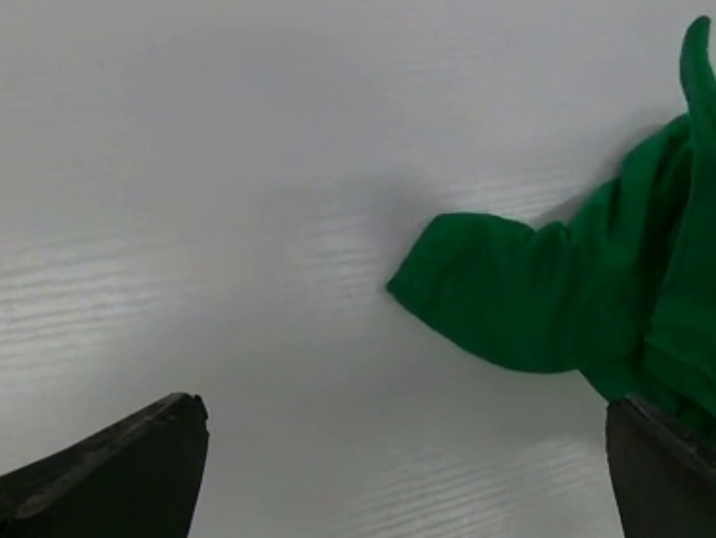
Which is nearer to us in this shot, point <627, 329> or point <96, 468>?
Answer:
Comparing point <627, 329> with point <96, 468>, the nearer to the camera is point <96, 468>.
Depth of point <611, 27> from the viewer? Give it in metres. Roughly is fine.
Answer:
As far as I can tell, point <611, 27> is 0.38m from the camera.
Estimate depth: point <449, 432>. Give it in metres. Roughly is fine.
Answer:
As far as I can tell, point <449, 432> is 0.33m from the camera.
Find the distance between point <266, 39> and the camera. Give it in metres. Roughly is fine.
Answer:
The distance from the camera to point <266, 39> is 0.33m.
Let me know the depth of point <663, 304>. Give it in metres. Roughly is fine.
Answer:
In this image, the depth of point <663, 304> is roughly 0.33m.
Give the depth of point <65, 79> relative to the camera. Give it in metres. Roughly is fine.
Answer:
The distance from the camera to point <65, 79> is 0.31m.
